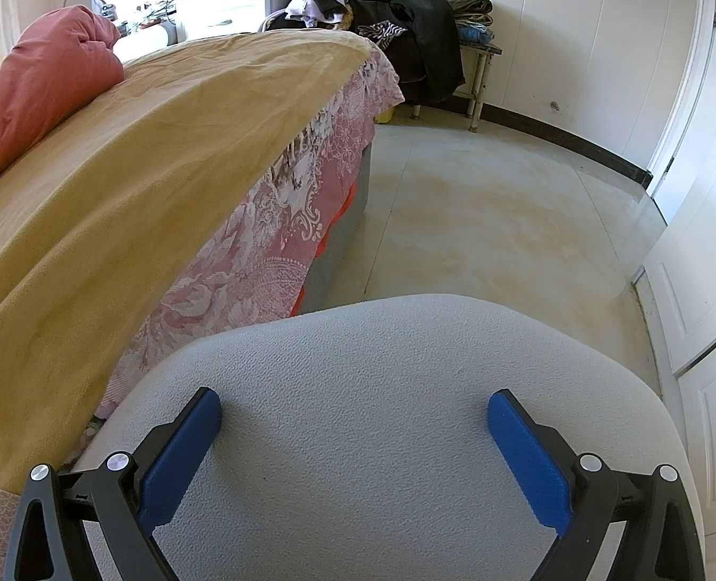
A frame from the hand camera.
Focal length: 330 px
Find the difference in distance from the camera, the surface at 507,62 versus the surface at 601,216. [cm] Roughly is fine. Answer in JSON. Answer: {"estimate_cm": 22}
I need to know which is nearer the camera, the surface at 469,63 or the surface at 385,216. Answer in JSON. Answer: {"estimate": "surface at 385,216"}
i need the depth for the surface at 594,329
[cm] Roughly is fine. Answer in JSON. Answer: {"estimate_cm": 77}
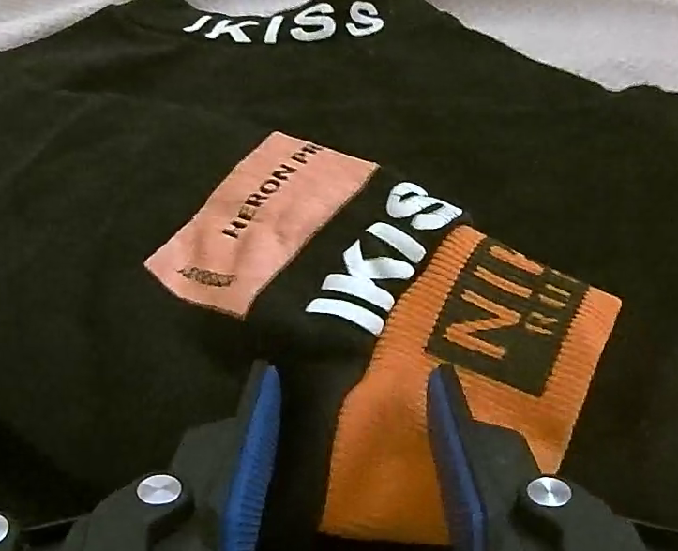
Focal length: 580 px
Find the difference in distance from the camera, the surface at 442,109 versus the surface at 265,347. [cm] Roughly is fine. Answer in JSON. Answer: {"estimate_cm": 7}
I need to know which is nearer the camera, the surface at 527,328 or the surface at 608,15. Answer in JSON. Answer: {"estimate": "surface at 527,328"}
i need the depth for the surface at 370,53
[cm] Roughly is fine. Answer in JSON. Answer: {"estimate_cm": 23}
